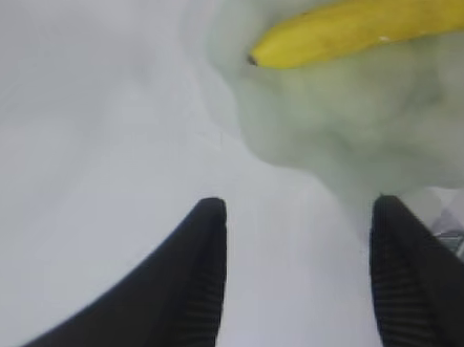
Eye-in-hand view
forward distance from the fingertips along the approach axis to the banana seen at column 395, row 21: 26 cm
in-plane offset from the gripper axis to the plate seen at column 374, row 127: right: 6 cm and down: 8 cm
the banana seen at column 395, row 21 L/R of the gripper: right
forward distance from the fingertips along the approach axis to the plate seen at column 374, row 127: 24 cm
